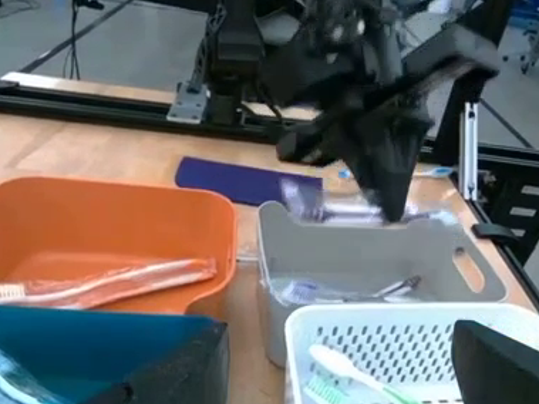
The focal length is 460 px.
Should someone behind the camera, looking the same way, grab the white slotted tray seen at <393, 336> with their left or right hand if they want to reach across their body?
Left
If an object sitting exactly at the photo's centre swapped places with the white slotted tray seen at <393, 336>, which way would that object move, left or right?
Right
